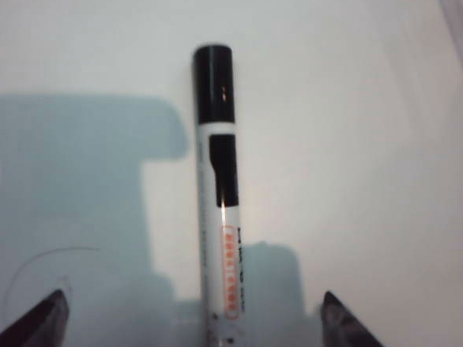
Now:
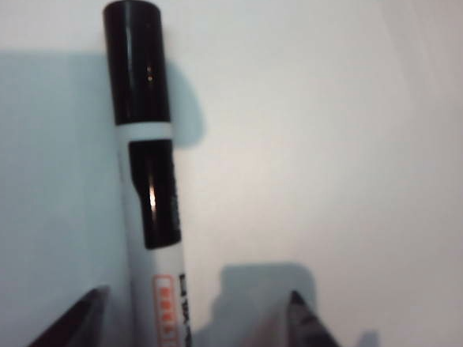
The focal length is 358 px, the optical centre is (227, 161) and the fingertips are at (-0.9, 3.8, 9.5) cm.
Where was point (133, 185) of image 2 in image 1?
[211, 164]
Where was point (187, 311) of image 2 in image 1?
[241, 254]
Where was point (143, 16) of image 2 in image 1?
[222, 54]
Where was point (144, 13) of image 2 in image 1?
[223, 52]
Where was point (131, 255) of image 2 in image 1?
[206, 211]
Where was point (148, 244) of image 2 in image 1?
[219, 204]
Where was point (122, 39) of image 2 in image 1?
[207, 69]
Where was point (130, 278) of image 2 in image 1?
[202, 229]
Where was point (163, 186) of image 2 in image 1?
[228, 166]
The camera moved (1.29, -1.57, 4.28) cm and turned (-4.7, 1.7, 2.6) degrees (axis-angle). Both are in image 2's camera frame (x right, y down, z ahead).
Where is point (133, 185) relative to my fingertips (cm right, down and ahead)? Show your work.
In image 1: (211, 164)
Lens distortion: small
With the camera's turn undone = (211, 164) rotated by (4.7, -1.7, -2.6) degrees = (200, 136)
Shift in x = 200 - 133 = 67 px
Pixels from centre = 200 - 227 = -27 px
Depth = (focal length * move right - pixels from centre * move ahead) / shift = (358 * 1.29 - (-27) * 4.28) / 67 = (461.82 - (-115.56)) / 67 = 577.38 / 67 = 8.6 cm
Right of the camera = (x - centre x) * depth / focal length = (133 - 227) * 8.6 / 358 = -2.3 cm
Down from the camera = (y - centre y) * depth / focal length = (185 - 161) * 8.6 / 358 = 0.6 cm
Offset = (right, down, depth) - fingertips = (-2.3, 0.6, 8.6) - (-0.9, 3.8, 9.5) = (-1.4, -3.2, -0.9) cm
Would the fingertips close on that exact spot? no
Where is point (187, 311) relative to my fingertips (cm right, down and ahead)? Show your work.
In image 1: (241, 254)
Lens distortion: small
With the camera's turn undone = (241, 254) rotated by (4.7, -1.7, -2.6) degrees = (234, 223)
Shift in y = 223 - 311 = -88 px
Pixels from centre = 223 - 161 = 62 px
Depth = (focal length * move down - pixels from centre * move ahead) / shift = (358 * (-1.57) - 62 * 4.28) / (-88) = (-562.06 - 265.36) / (-88) = -827.42 / (-88) = 9.4 cm
Right of the camera = (x - centre x) * depth / focal length = (187 - 227) * 9.4 / 358 = -1.1 cm
Down from the camera = (y - centre y) * depth / focal length = (311 - 161) * 9.4 / 358 = 3.9 cm
Offset = (right, down, depth) - fingertips = (-1.1, 3.9, 9.4) - (-0.9, 3.8, 9.5) = (-0.2, 0.1, -0.1) cm
Would the fingertips close on that exact spot? yes
